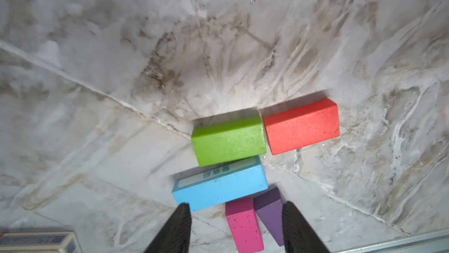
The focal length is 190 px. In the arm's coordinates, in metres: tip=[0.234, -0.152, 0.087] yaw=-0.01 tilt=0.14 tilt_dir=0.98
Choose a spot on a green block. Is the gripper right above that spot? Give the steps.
Green block: at (230, 141)
Spot straight below the gripper: (230, 142)
Offset right in the picture ~ -0.001 m
Offset up in the picture ~ 0.001 m
Picture right, in the arm's axes = (cos(yaw), sin(yaw)) = (cos(-0.01), sin(-0.01)) = (1.000, -0.010)
Picture up, in the arm's axes = (-sin(yaw), cos(yaw)) = (0.010, 1.000)
Move = offset right * picture right + offset up * picture up = -0.001 * (1.000, -0.010) + 0.001 * (0.010, 1.000) = (-0.001, 0.001) m
New position = tip + move = (0.234, -0.152) + (-0.001, 0.001) = (0.233, -0.151) m
Length of the move = sqrt((-0.001)**2 + 0.001**2) = 0.001 m
Lined up (within 0.02 m)? 0.001 < 0.02, so yes
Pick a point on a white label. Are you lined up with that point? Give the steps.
White label: at (213, 173)
Spot straight below the gripper: (230, 142)
Offset right in the picture ~ -0.017 m
Offset up in the picture ~ -0.035 m
Picture right, in the arm's axes = (cos(yaw), sin(yaw)) = (cos(-0.01), sin(-0.01)) = (1.000, -0.010)
Picture up, in the arm's axes = (-sin(yaw), cos(yaw)) = (0.010, 1.000)
Move = offset right * picture right + offset up * picture up = -0.017 * (1.000, -0.010) + (-0.035) * (0.010, 1.000) = (-0.017, -0.035) m
New position = tip + move = (0.234, -0.152) + (-0.017, -0.035) = (0.217, -0.187) m
Length of the move = sqrt((-0.017)**2 + (-0.035)**2) = 0.039 m
Lined up (within 0.02 m)? 0.039 >= 0.02, so no
